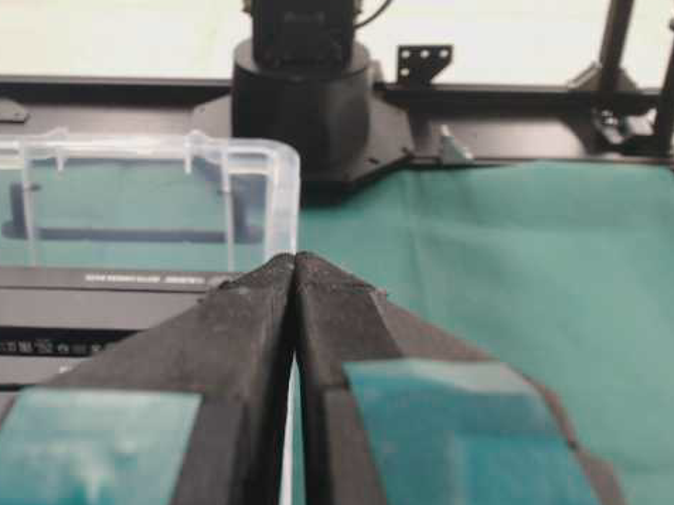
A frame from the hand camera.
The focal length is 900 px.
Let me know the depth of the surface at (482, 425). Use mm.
92 millimeters.

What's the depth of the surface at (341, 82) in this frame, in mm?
750 millimeters.

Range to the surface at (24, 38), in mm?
2556 millimeters.

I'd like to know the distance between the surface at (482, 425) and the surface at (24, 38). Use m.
2.71 meters.

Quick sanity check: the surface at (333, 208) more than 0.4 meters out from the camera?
Yes.

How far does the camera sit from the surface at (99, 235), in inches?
21 inches.

